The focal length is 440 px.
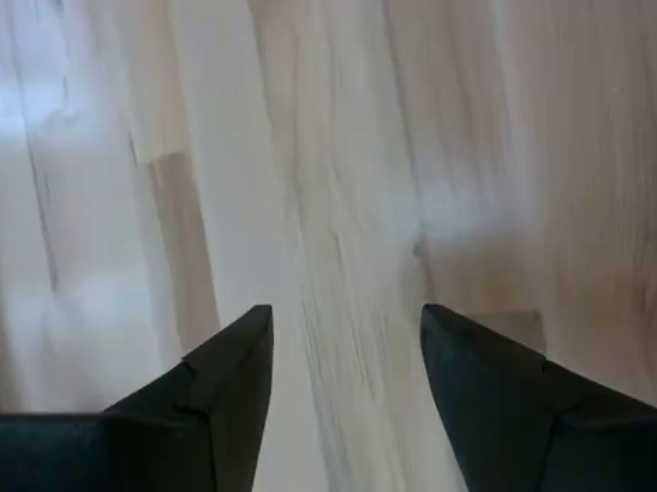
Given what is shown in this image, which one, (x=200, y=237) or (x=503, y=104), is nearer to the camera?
(x=503, y=104)

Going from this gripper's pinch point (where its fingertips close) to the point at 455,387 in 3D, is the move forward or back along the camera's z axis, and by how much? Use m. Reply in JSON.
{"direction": "back", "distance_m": 0.021}

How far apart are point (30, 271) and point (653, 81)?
321 mm

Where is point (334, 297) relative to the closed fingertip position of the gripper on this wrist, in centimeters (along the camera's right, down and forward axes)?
(-0.2, 0.0, 6.4)

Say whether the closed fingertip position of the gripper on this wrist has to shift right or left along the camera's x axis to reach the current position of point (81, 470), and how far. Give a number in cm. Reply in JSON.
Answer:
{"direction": "left", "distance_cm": 2.5}

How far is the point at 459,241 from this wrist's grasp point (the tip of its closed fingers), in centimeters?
6.1

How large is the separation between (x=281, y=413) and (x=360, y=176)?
4.18 inches

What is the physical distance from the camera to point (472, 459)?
0.083 metres

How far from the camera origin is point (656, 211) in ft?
0.413

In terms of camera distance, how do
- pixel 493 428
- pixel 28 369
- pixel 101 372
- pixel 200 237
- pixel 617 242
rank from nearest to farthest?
pixel 493 428, pixel 617 242, pixel 200 237, pixel 101 372, pixel 28 369

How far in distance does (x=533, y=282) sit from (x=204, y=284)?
0.137 m

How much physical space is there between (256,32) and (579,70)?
0.390 ft

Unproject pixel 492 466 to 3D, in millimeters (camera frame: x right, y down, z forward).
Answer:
(28, 38, 76)

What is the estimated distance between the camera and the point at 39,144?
10.06 inches

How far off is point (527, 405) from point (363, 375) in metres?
0.109

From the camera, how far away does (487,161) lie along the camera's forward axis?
144 millimetres

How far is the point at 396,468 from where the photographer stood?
0.549ft

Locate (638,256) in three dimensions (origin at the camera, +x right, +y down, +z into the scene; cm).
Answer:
(8.7, 0.3, 12.9)

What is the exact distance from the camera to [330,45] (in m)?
0.166

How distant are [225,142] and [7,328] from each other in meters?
0.226

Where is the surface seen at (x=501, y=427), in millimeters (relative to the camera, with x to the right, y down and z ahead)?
(28, 29, 72)

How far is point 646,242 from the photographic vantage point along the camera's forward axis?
0.418ft

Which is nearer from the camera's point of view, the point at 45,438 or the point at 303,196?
the point at 45,438

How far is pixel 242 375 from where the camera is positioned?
2.89 inches

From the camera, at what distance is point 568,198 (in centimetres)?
13.5

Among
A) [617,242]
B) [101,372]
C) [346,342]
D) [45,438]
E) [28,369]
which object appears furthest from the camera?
[28,369]

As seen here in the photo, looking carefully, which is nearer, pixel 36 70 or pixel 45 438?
pixel 45 438
